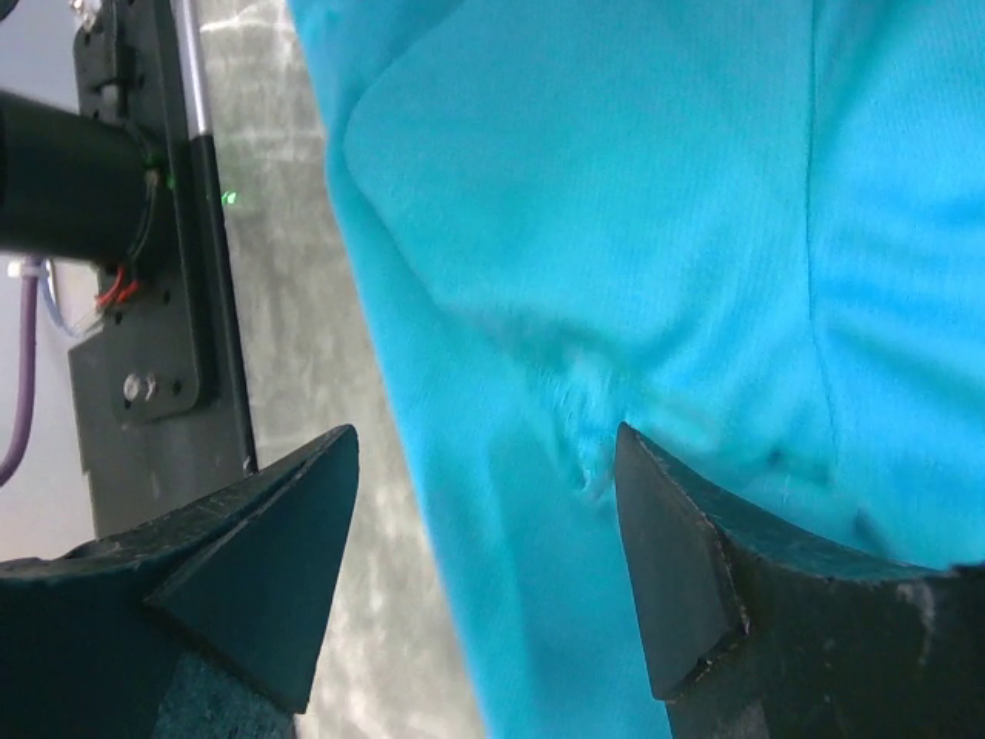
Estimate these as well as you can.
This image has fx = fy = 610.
### Which way should I jog the tool to line it up with the fabric at [685, 219], left or right?
right

### The fabric at [685, 219] — how far ahead of the fingertips along the approach axis (cm)? Number only.
3.5

